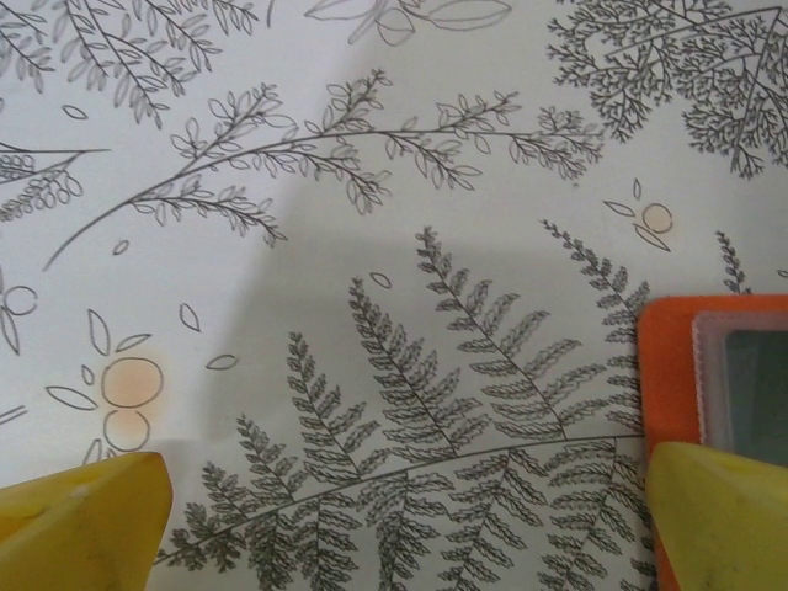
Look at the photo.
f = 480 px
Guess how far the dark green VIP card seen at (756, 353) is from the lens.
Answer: About 4.1 inches
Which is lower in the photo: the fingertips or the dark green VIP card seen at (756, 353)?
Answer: The fingertips
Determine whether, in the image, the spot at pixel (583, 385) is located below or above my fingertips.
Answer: Above
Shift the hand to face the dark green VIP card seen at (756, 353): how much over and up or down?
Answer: Right 3.0 inches / up 0.6 inches
